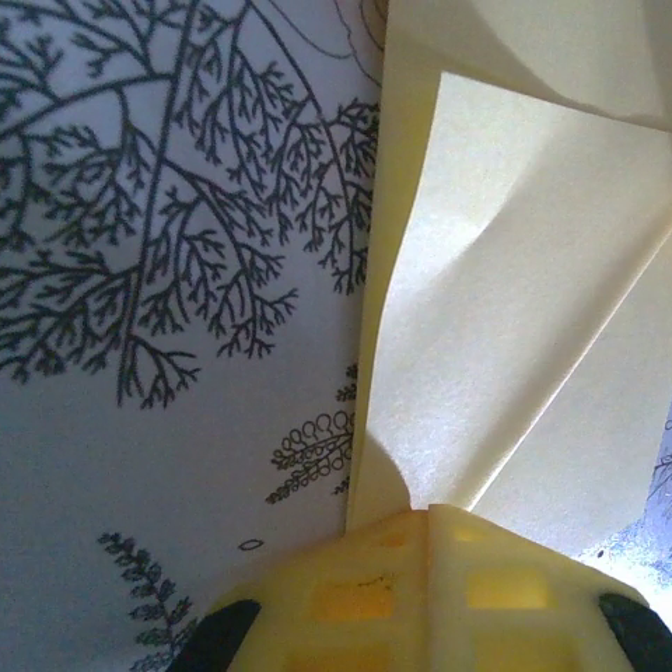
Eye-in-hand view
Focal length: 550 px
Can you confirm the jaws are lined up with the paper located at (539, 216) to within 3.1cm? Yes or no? no
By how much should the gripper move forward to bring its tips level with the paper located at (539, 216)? 0.018m
